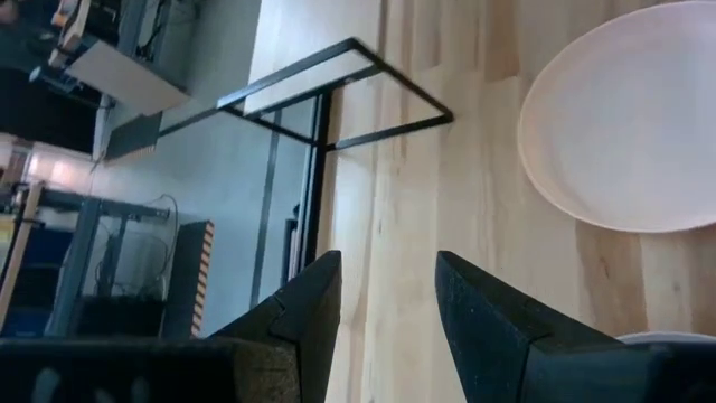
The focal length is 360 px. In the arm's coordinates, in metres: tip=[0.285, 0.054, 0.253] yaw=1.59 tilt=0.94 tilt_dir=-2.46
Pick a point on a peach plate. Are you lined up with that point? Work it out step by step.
Peach plate: pixel (627, 123)
Spot straight below the gripper: (579, 309)
Offset right in the image ≈ 0.064 m
Offset up in the image ≈ 0.148 m
Image right, in the arm's axes = (cos(yaw), sin(yaw)) = (cos(1.59), sin(1.59)) = (-0.019, 1.000)
Image up, in the arm's axes = (-sin(yaw), cos(yaw)) = (-1.000, -0.019)
Move = offset right × image right + offset up × image up = 0.064 × (-0.019, 1.000) + 0.148 × (-1.000, -0.019) = (-0.149, 0.061) m
Target = tip + move = (0.285, 0.054) + (-0.149, 0.061) = (0.136, 0.115) m
Length of the move = √((-0.149)² + 0.061²) = 0.161 m
Lined up (within 0.02 m)? 0.161 ≥ 0.02, so no
